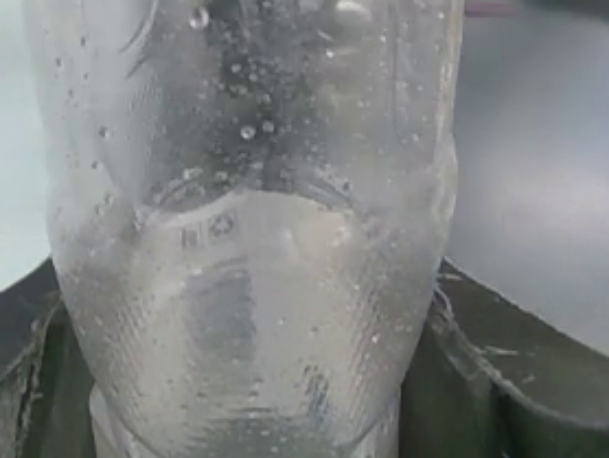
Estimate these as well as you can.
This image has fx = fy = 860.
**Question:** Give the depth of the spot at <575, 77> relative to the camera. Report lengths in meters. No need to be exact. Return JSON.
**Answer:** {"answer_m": 0.72}

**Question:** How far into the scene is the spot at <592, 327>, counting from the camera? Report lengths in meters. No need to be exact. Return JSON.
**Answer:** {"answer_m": 0.59}

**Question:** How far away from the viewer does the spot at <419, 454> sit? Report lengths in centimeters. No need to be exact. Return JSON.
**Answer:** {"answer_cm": 10}

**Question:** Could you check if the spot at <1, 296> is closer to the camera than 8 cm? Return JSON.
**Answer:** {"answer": false}

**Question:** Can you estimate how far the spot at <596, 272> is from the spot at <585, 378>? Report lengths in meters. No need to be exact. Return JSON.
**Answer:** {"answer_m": 0.57}

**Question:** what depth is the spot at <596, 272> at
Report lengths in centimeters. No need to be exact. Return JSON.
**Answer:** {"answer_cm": 62}

